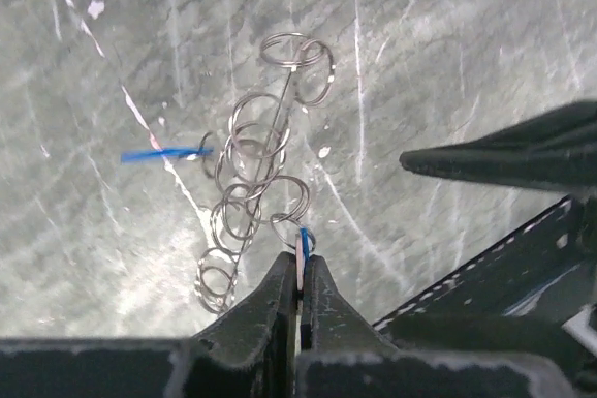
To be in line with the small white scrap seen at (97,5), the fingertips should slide 0.105 m to the left.
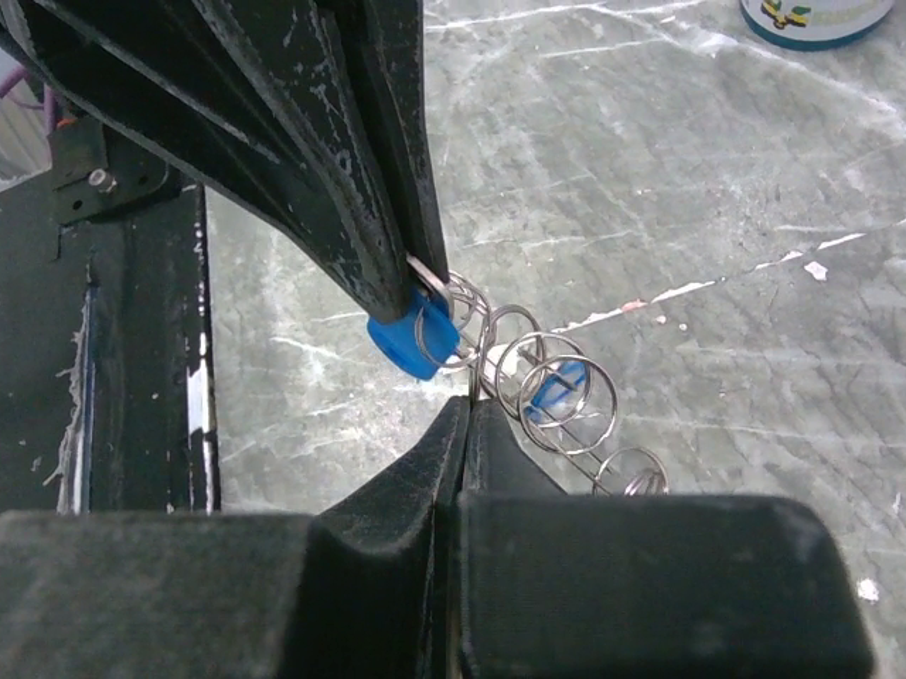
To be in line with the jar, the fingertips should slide 0.138 m to the right.
